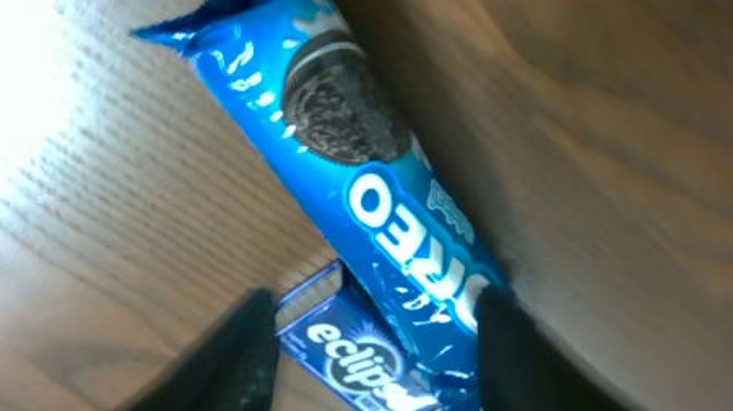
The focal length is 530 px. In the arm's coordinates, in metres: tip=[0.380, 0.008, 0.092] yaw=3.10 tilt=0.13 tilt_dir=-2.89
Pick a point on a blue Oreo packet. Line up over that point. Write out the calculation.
Blue Oreo packet: pixel (270, 51)
Going straight down, the gripper lands at: (343, 175)
Gap right in the image ≈ -0.018 m
Gap up in the image ≈ 0.036 m
Image right, in the arm's axes = (cos(yaw), sin(yaw)) = (cos(3.10), sin(3.10)) = (-0.999, 0.042)
Image up, in the arm's axes = (-sin(yaw), cos(yaw)) = (-0.042, -0.999)
Move = gap right * image right + gap up * image up = -0.018 * (-0.999, 0.042) + 0.036 * (-0.042, -0.999) = (0.016, -0.037) m
Target = tip + move = (0.380, 0.008) + (0.016, -0.037) = (0.396, -0.029) m
Length of the move = sqrt(0.016^2 + (-0.037)^2) = 0.040 m
Lined up to begin with (within 0.02 m)? 0.040 >= 0.02, so no
